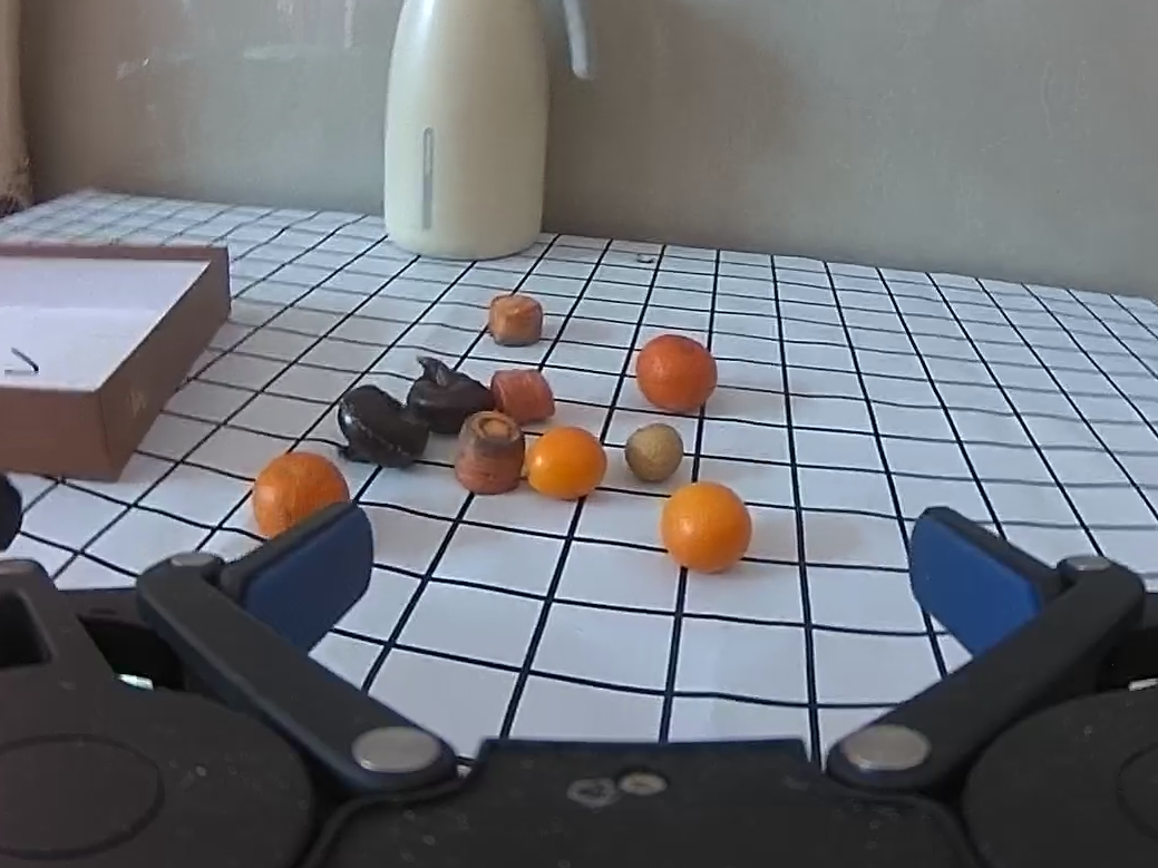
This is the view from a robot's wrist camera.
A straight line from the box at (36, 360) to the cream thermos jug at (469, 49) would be 0.383 m long.
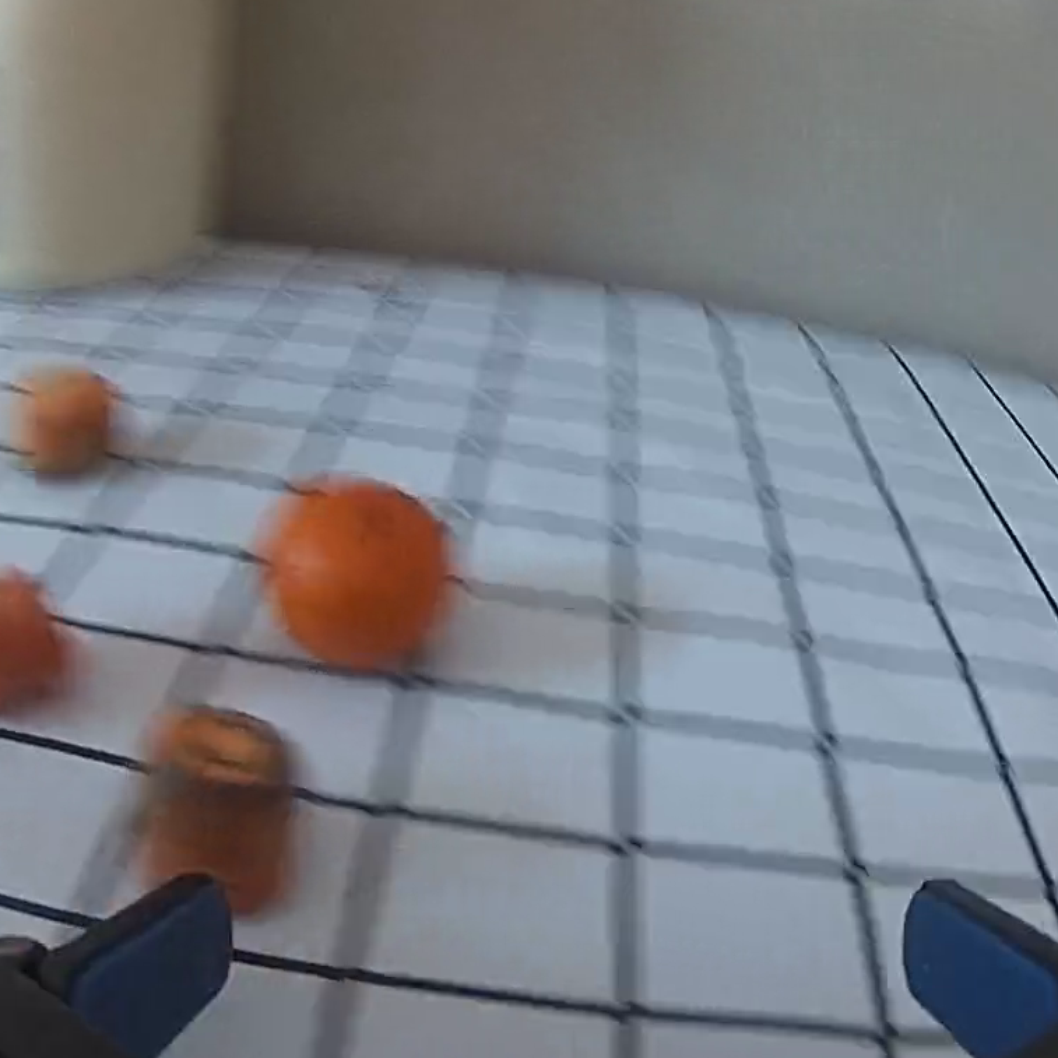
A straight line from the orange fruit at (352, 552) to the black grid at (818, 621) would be 0.133 m long.
